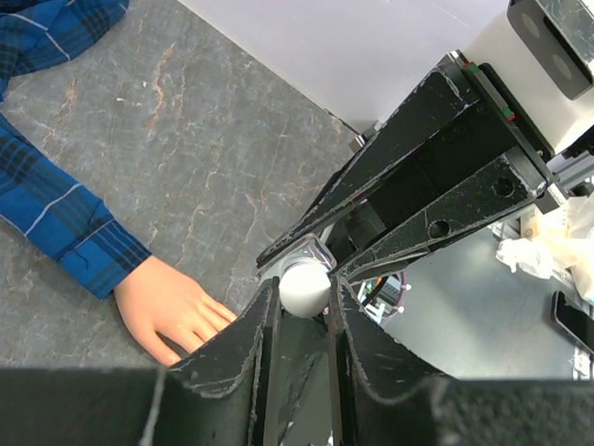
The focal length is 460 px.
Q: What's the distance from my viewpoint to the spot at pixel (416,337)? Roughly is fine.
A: about 65 centimeters
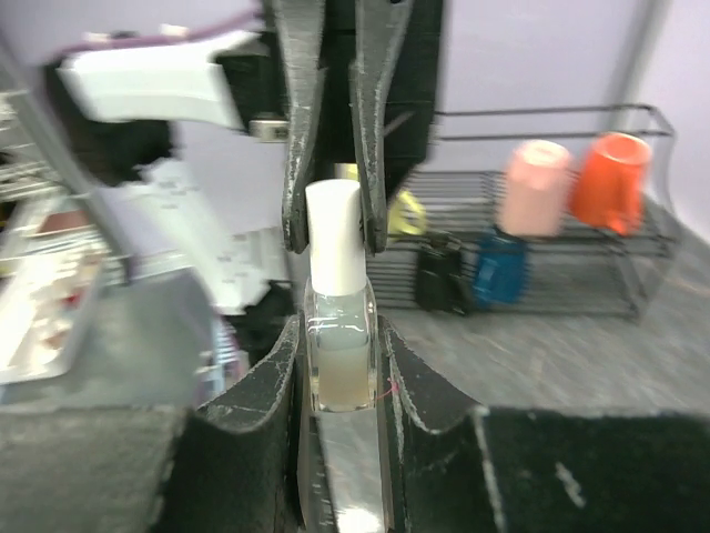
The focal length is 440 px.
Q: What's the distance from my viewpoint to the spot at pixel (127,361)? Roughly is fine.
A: about 69 centimeters
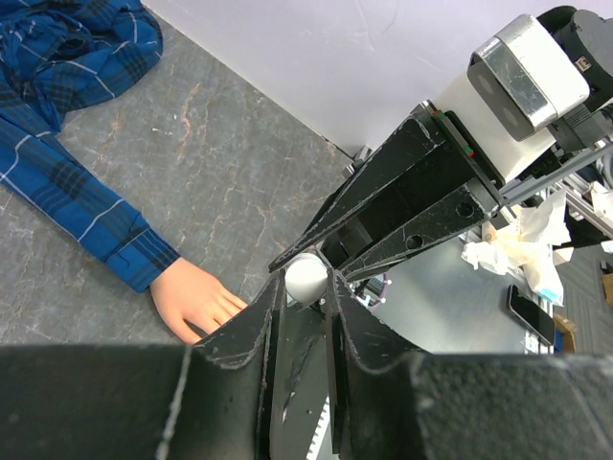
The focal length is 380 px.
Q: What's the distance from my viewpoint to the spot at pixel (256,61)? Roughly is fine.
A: about 76 centimeters
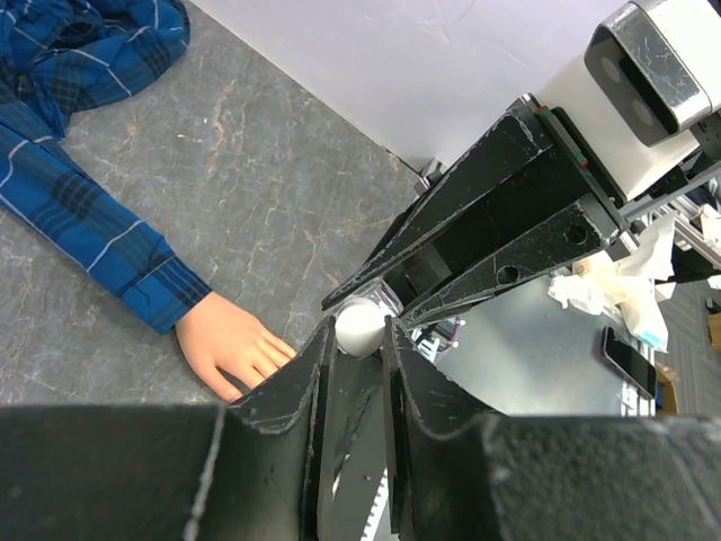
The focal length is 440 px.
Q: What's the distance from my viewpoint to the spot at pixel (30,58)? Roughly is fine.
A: about 48 centimeters
